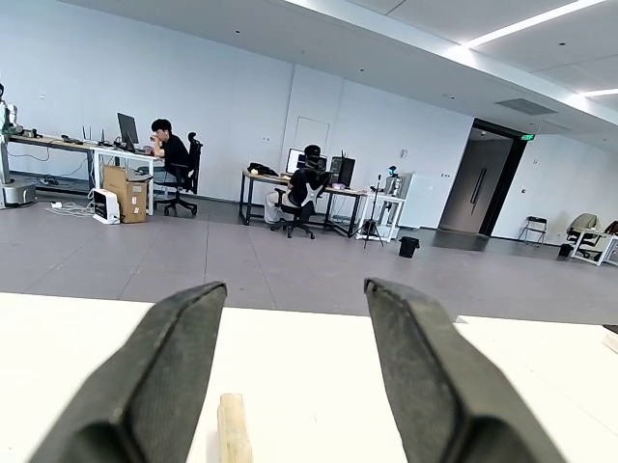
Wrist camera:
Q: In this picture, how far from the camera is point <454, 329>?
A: 6.6 cm.
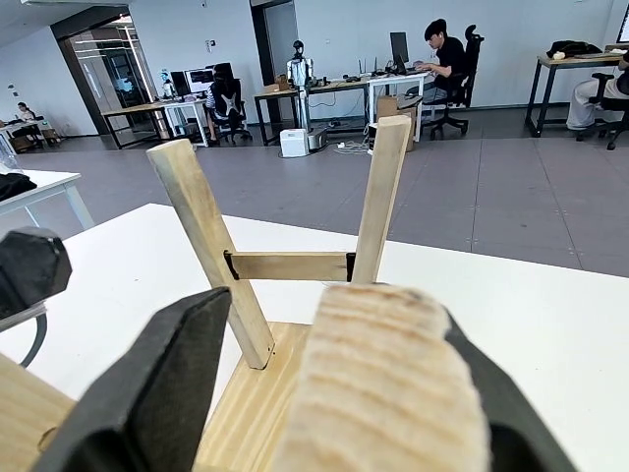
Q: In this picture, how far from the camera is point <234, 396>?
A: 28.2 cm.
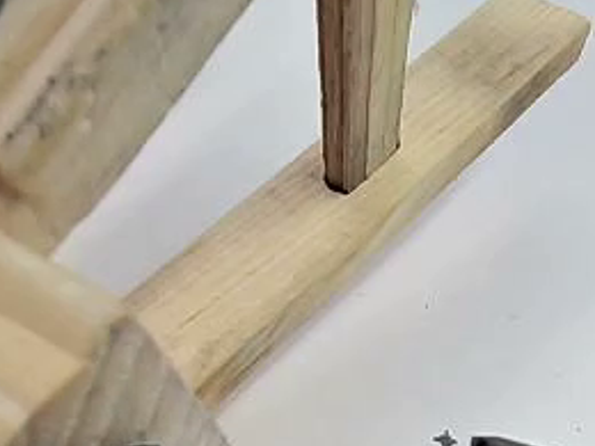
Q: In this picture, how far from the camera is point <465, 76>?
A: 22.4 cm.
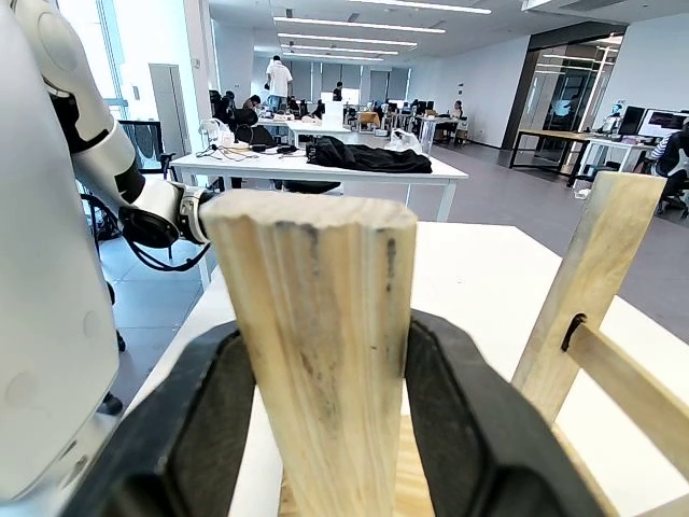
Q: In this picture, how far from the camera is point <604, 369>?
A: 18.6 cm.
